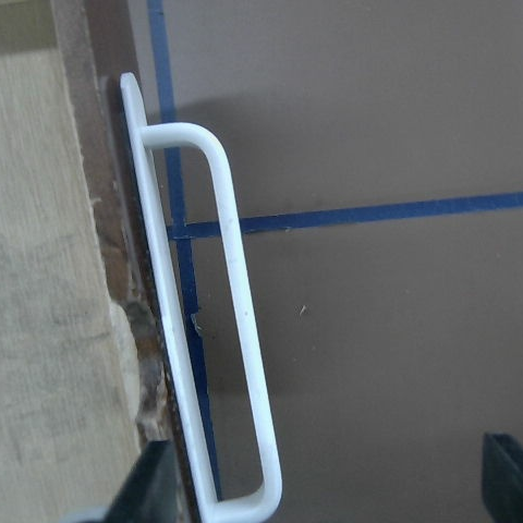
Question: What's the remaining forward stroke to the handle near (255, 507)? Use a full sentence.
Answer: Along the gripper's pointing direction, the handle near (255, 507) lies ahead of the fingertips by 4.0 centimeters.

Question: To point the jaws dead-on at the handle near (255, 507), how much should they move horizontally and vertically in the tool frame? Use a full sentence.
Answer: To line the gripper up with the handle near (255, 507) in its own frame, it should move 2.5 centimeters to the left and 4.4 centimeters down.

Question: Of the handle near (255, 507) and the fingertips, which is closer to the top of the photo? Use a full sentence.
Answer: The fingertips are nearer the top of the photo than the handle near (255, 507).

